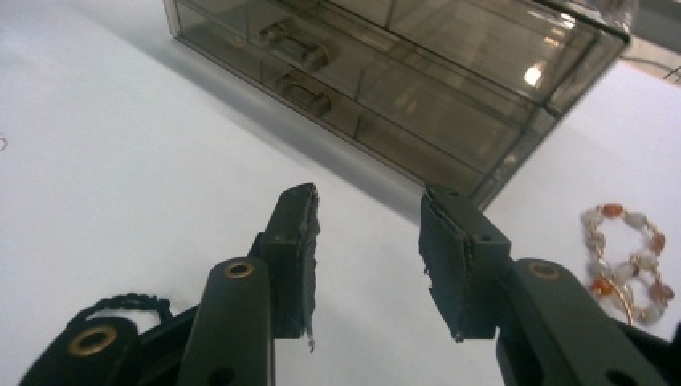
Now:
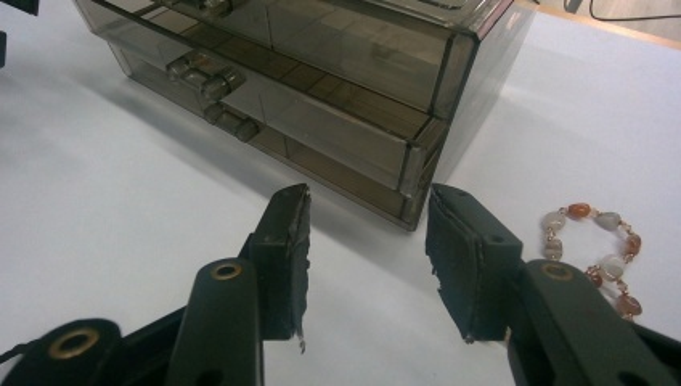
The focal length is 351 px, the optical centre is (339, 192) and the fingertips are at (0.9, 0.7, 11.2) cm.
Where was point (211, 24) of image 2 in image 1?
out of view
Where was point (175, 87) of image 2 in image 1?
[230, 54]
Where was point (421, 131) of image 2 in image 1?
[533, 118]
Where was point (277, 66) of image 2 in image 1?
[376, 43]
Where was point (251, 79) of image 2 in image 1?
[350, 53]
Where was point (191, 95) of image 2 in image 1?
[254, 64]
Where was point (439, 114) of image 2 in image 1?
[551, 106]
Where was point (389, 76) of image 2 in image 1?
[510, 64]
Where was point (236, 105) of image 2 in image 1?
[327, 78]
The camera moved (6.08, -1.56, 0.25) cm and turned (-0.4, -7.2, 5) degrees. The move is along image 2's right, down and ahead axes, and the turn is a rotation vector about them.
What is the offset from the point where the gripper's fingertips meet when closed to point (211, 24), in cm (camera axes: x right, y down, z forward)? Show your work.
In image 1: out of view, so can't triangulate
Depth ≈ 15.9 cm
Right of the camera = (x - centre x) × depth / focal length = (211 - 339) × 15.9 / 351 = -5.8 cm
Down from the camera = (y - centre y) × depth / focal length = (24 - 192) × 15.9 / 351 = -7.6 cm
From the fingertips = (right, down, depth) - fingertips = (-5.8, -7.6, 15.9) - (0.9, 0.7, 11.2) = (-6.7, -8.3, 4.7) cm
Is that point where the fingertips would close? no
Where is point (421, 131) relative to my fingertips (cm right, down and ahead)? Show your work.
In image 1: (533, 118)
Lens distortion: small
Without the rotation = (533, 118) rotated by (0.4, 7.2, -5) degrees = (587, 89)
Parallax in x = 587 - 421 = 166 px
Pixels from centre = 587 - 339 = 248 px
Depth = (focal length × move right - pixels from centre × move ahead) / parallax = (351 × 6.08 - 248 × 0.25) / 166 = (2134.08 - 62) / 166 = 2072.08 / 166 = 12.5 cm
Right of the camera = (x - centre x) × depth / focal length = (421 - 339) × 12.5 / 351 = 2.9 cm
Down from the camera = (y - centre y) × depth / focal length = (131 - 192) × 12.5 / 351 = -2.2 cm
From the fingertips = (right, down, depth) - fingertips = (2.9, -2.2, 12.5) - (0.9, 0.7, 11.2) = (2.0, -2.9, 1.3) cm
Is that point where the fingertips would close? no
